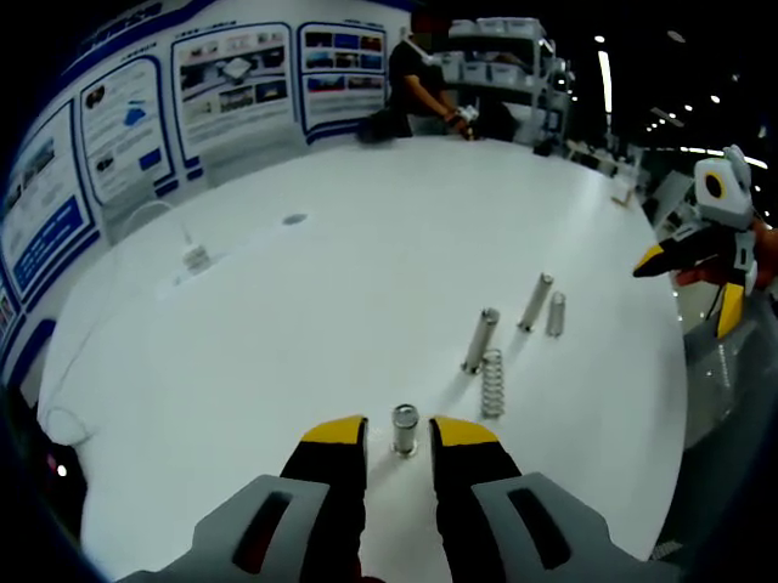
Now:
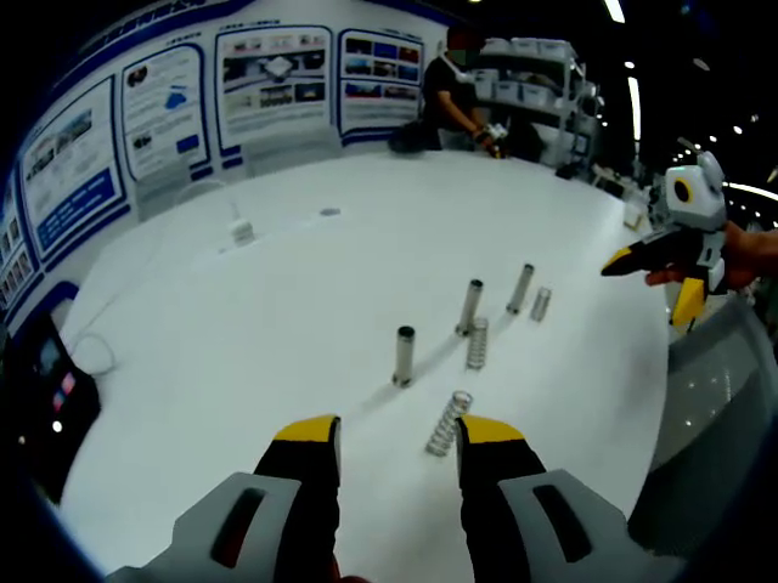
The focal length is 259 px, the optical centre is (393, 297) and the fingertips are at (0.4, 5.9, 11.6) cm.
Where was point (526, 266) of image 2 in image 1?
[542, 279]
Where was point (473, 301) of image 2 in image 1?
[486, 335]
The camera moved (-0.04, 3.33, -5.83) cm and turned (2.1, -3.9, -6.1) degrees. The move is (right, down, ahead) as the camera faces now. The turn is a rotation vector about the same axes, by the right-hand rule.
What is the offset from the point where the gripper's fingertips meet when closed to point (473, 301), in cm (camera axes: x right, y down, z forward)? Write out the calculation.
Match in image 1: (486, 335)
Lens distortion: small
With the camera's turn undone = (486, 335) rotated by (-2.1, 3.9, 6.1) degrees = (502, 357)
Disparity in y = 357 − 301 = 56 px
Pixels from centre = 357 − 297 = 60 px
Depth = (focal length × move down − pixels from centre × move ahead) / disparity = (259 × 3.33 − 60 × (-5.83)) / 56 = (862.47 − (-349.8)) / 56 = 1212.27 / 56 = 21.6 cm
Right of the camera ≈ 6.9 cm
Down from the camera ≈ 0.3 cm
Offset = (right, down, depth) − fingertips = (6.9, 0.3, 21.6) − (0.4, 5.9, 11.6) = (6.5, -5.6, 10.0) cm
If I closed now, would that point be between the fingertips? no
